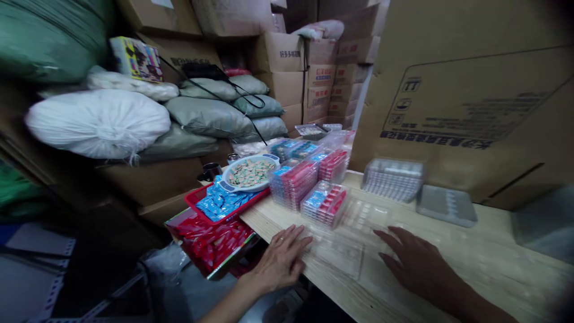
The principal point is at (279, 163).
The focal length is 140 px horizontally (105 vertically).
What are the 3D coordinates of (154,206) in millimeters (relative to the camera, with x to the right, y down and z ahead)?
(-835, 384, 955)

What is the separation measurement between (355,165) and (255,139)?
31.58 inches

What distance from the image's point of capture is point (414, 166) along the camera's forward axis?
47.6 cm

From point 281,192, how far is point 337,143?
0.649 meters

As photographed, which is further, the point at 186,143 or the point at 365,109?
the point at 186,143

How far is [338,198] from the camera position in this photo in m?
0.419

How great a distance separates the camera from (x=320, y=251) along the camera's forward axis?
36.3 cm

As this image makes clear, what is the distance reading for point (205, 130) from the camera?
0.814 meters

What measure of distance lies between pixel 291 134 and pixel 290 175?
1.238 m

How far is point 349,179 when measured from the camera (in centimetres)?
65.0

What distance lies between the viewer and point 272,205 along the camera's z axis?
526 mm

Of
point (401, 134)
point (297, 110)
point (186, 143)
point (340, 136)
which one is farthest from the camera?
point (297, 110)

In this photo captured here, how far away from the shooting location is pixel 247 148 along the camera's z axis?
3.832 feet

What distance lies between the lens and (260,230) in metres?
0.431

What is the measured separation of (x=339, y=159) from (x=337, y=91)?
5.984 feet

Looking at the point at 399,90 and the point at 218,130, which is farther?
the point at 218,130

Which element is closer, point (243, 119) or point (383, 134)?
point (383, 134)

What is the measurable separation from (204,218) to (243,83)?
49.83 inches

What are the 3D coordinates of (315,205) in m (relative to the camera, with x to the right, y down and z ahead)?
(0.106, 0.160, 0.414)

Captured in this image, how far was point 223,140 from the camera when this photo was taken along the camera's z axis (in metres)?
1.061

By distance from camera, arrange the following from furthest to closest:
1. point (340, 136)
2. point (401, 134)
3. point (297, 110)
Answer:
point (297, 110)
point (340, 136)
point (401, 134)

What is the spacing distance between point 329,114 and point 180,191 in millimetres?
2099

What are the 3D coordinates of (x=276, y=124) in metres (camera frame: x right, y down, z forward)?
(-0.016, -0.452, 1.248)
